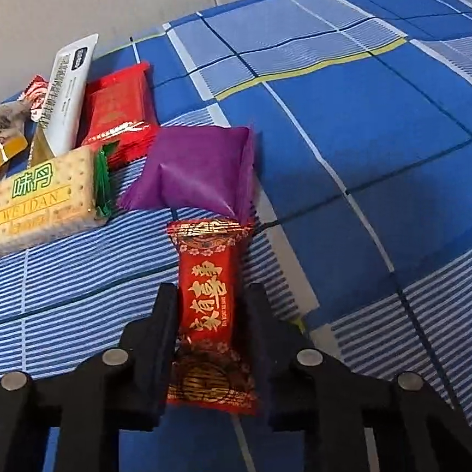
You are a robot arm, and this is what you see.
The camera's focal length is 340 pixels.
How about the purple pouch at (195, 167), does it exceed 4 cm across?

Yes.

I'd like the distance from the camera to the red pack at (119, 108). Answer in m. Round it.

Roughly 0.21 m.

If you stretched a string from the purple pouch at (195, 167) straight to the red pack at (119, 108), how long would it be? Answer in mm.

I get 98 mm.

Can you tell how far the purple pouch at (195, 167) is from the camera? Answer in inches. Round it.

Its depth is about 6 in.

